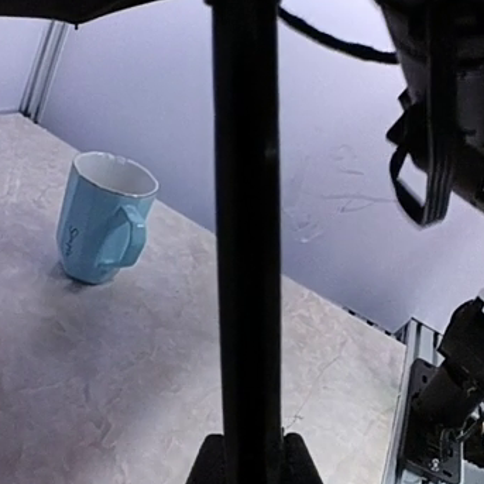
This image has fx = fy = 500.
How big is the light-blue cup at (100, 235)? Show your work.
Actual span ≈ 12.6 cm
Edges: (90, 282), (118, 157)
Span in the image = √((118 − 90)² + (282 − 157)²) = 128 px
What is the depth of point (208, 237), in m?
0.67
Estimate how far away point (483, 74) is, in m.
0.14
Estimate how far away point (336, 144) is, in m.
0.68
